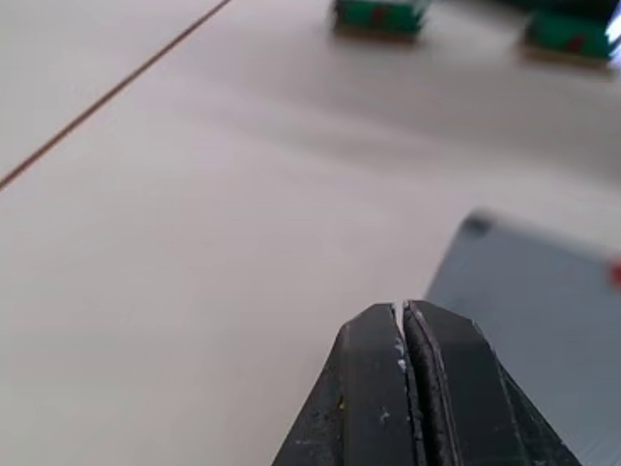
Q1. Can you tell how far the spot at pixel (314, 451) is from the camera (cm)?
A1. 6.6 centimetres

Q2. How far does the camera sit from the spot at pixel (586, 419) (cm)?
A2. 13.4 centimetres

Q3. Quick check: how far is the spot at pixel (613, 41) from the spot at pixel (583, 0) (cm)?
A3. 2.5 centimetres

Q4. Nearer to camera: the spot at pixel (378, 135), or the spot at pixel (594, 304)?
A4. the spot at pixel (594, 304)

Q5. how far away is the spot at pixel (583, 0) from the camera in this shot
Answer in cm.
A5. 32.7 centimetres

